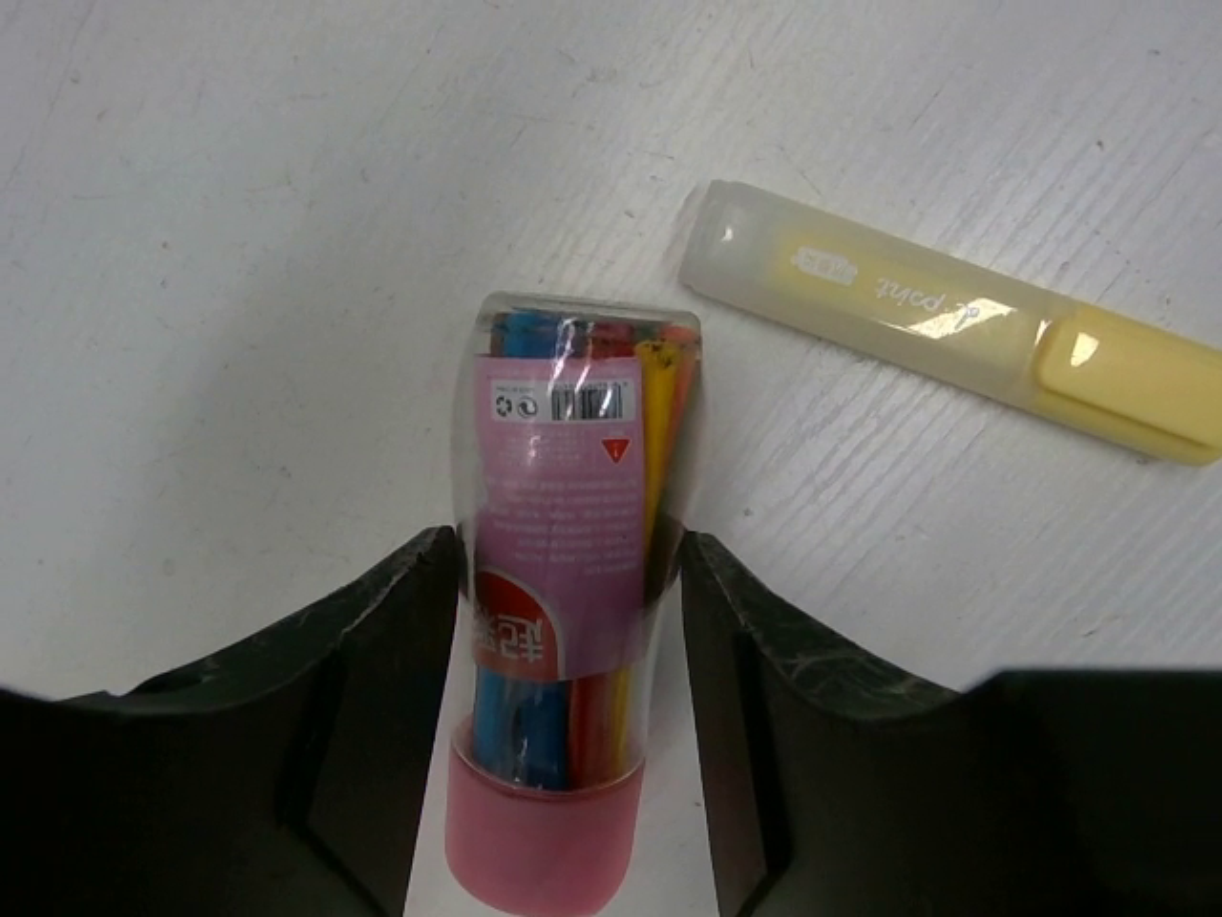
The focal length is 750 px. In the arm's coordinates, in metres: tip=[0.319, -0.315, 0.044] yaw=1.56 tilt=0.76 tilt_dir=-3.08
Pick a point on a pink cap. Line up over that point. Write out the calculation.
Pink cap: at (545, 841)
Going straight down, the gripper lands at: (569, 550)
Offset right in the image ≈ -0.004 m
Offset up in the image ≈ -0.058 m
Image right, in the arm's axes = (cos(yaw), sin(yaw)) = (cos(1.56), sin(1.56)) = (0.011, 1.000)
Image up, in the arm's axes = (-sin(yaw), cos(yaw)) = (-1.000, 0.011)
Move = offset right · image right + offset up · image up = -0.004 · (0.011, 1.000) + (-0.058) · (-1.000, 0.011) = (0.058, -0.005) m
Goal = tip + move = (0.319, -0.315) + (0.058, -0.005) = (0.377, -0.320) m
Length of the move = √(0.058² + (-0.005)²) = 0.058 m
Lined up before the move (within 0.02 m)? 0.058 ≥ 0.02, so no
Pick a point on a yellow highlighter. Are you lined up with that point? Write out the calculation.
Yellow highlighter: at (955, 346)
Going straight down, the gripper lands at: (569, 550)
Offset right in the image ≈ 0.078 m
Offset up in the image ≈ 0.040 m
Image right, in the arm's axes = (cos(yaw), sin(yaw)) = (cos(1.56), sin(1.56)) = (0.011, 1.000)
Image up, in the arm's axes = (-sin(yaw), cos(yaw)) = (-1.000, 0.011)
Move = offset right · image right + offset up · image up = 0.078 · (0.011, 1.000) + 0.040 · (-1.000, 0.011) = (-0.039, 0.078) m
Goal = tip + move = (0.319, -0.315) + (-0.039, 0.078) = (0.280, -0.237) m
Length of the move = √((-0.039)² + 0.078²) = 0.087 m
Lined up (within 0.02 m)? 0.087 ≥ 0.02, so no
